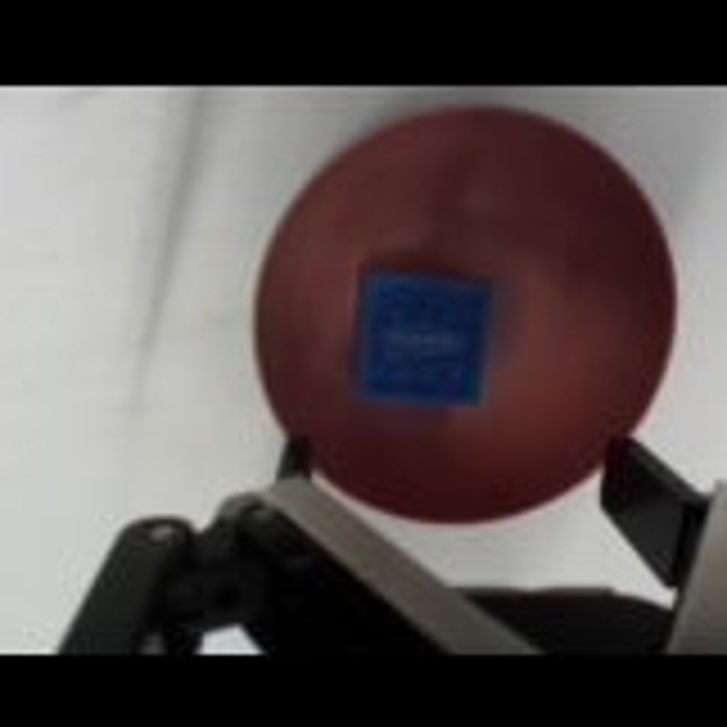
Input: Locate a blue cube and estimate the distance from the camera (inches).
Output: (422, 336), 10 inches
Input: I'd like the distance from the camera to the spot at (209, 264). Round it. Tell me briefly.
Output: 11 inches from the camera.
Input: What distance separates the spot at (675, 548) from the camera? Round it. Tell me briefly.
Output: I'd say 5 inches.
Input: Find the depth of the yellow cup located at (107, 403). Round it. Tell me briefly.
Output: I don't see a yellow cup.
